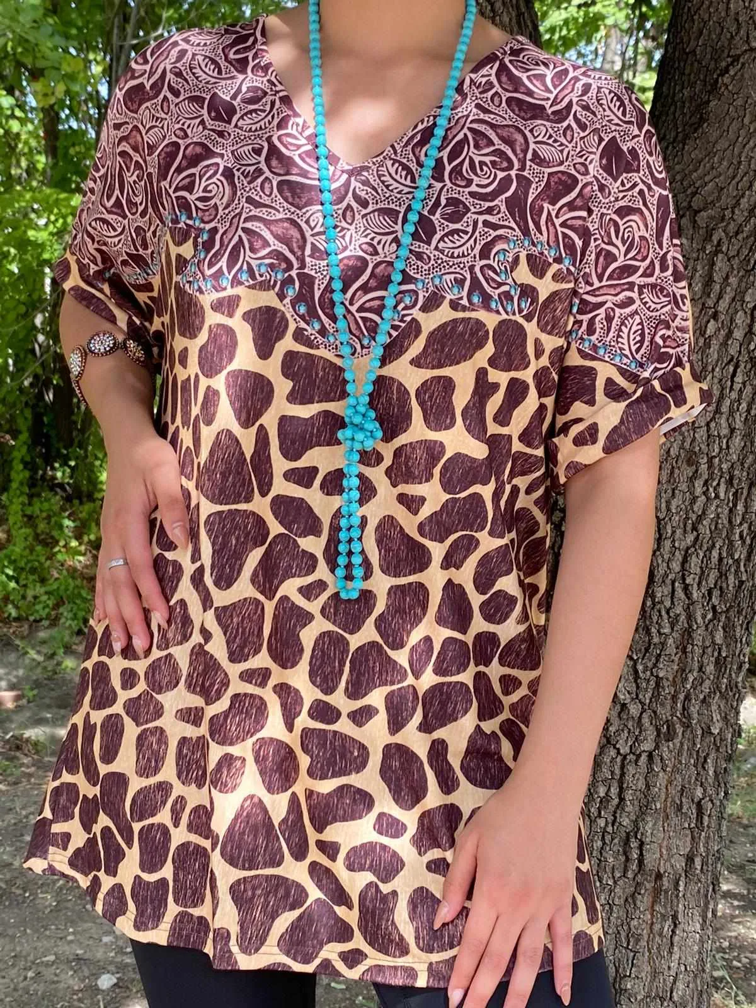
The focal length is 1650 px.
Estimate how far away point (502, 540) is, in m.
1.136
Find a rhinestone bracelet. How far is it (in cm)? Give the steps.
Pixel: (104, 350)
Edge pixels: (68, 364), (142, 346)
Size in pixels = √((142 − 68)² + (364 − 346)²) = 76 px
Actual size ≈ 5.8 cm
Depth = focal length × actual size ÷ size in pixels = 1650 × 5.8 ÷ 76 = 125.9 cm
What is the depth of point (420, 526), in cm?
111.3
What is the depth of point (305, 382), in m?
1.100
